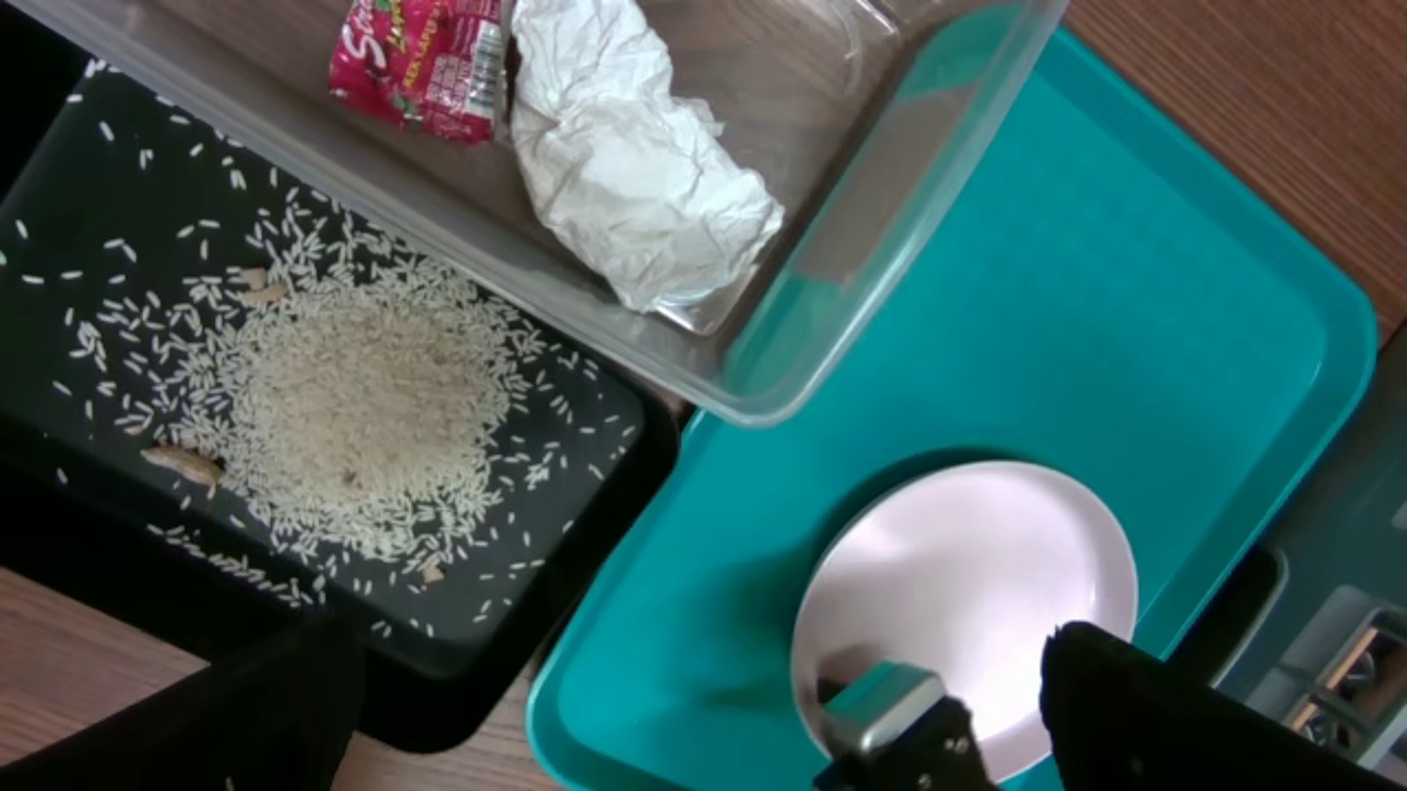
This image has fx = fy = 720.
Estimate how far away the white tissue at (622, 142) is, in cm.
25.9
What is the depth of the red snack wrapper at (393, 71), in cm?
24.7
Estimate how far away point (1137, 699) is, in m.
0.075
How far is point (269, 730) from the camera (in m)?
0.076
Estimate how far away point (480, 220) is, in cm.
27.7
